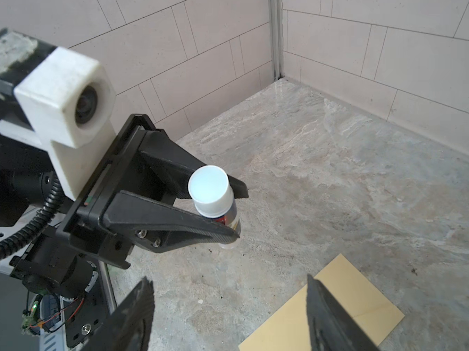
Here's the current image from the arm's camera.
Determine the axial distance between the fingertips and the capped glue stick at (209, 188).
about 48 mm
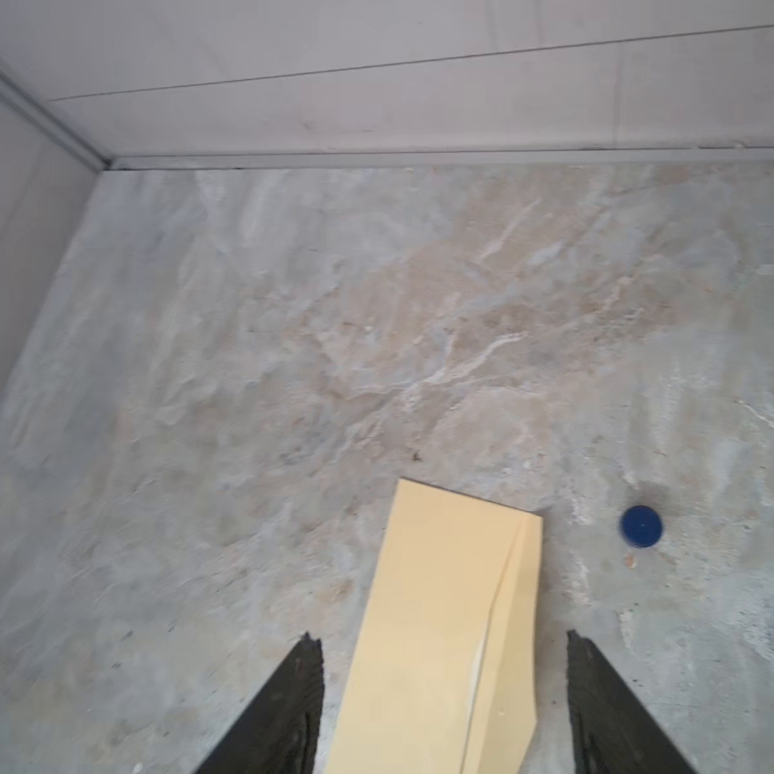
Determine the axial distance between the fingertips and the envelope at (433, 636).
about 160 mm
